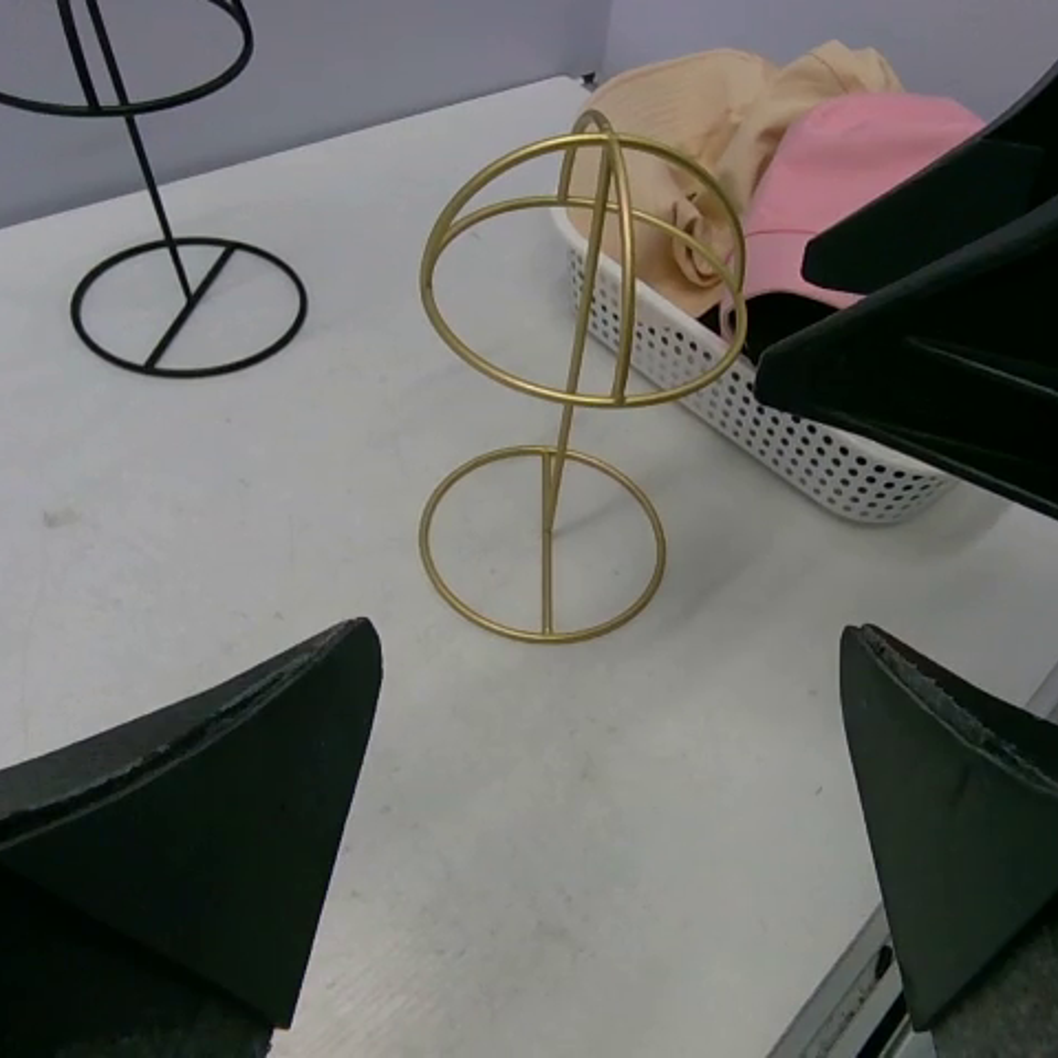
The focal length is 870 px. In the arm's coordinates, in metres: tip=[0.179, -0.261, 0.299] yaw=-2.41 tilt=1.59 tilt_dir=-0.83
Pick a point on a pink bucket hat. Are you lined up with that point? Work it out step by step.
Pink bucket hat: pixel (858, 144)
Where the gripper would land, going straight down: (500, 1006)
Gap right in the image ≈ 0.138 m
Gap up in the image ≈ 0.404 m
Image right, in the arm's axes = (cos(yaw), sin(yaw)) = (cos(-2.41), sin(-2.41)) = (-0.744, -0.668)
Image up, in the arm's axes = (-sin(yaw), cos(yaw)) = (0.668, -0.744)
Move = gap right × image right + gap up × image up = 0.138 × (-0.744, -0.668) + 0.404 × (0.668, -0.744) = (0.167, -0.393) m
Goal = tip + move = (0.179, -0.261) + (0.167, -0.393) = (0.346, -0.654) m
Length of the move = √(0.167² + (-0.393)²) = 0.427 m
Lined up (within 0.02 m)? 0.427 ≥ 0.02, so no
